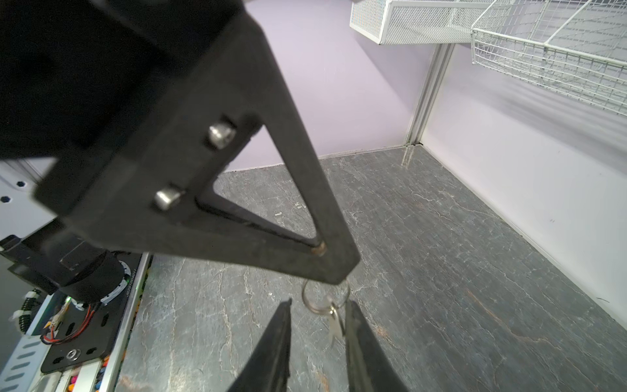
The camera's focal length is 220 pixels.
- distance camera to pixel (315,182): 7.0 centimeters
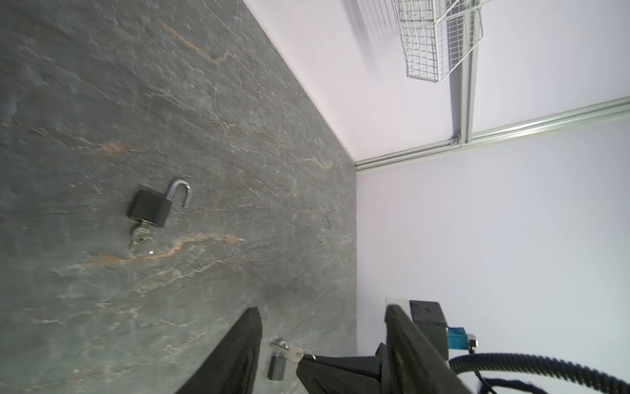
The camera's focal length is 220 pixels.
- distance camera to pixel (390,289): 70.9 centimeters
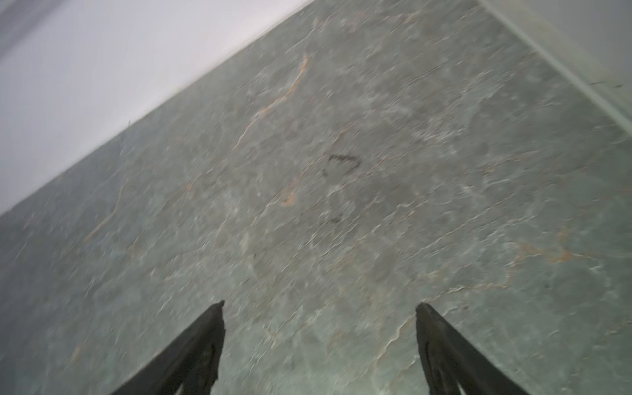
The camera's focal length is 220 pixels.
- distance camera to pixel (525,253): 18.7 centimeters
